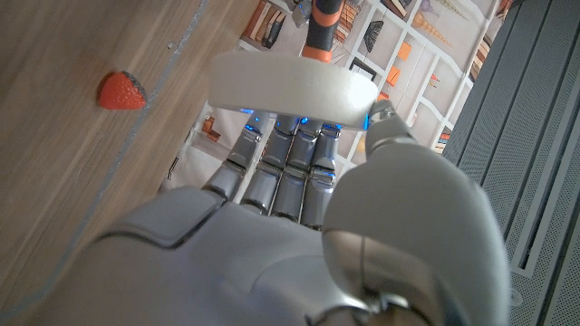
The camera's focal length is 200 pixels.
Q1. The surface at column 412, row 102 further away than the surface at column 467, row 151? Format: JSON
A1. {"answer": false}

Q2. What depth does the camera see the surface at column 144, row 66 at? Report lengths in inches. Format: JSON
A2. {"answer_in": 12}

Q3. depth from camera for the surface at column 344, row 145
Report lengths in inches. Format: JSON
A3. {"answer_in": 28}

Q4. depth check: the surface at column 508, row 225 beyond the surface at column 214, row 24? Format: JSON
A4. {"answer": true}

